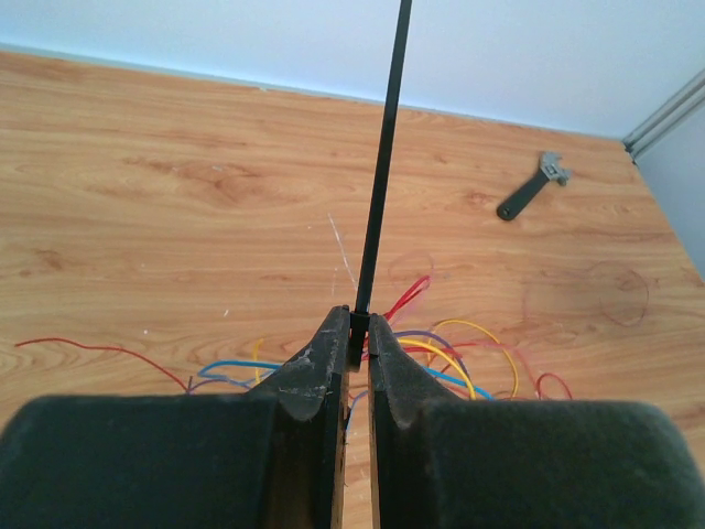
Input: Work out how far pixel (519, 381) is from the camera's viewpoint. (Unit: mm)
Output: 438
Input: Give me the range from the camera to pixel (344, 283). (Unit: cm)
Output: 42.8
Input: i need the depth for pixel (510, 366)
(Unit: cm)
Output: 44.4
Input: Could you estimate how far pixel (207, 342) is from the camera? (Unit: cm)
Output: 35.7
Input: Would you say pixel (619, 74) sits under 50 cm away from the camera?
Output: Nope.
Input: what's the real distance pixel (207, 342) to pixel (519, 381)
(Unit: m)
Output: 0.306
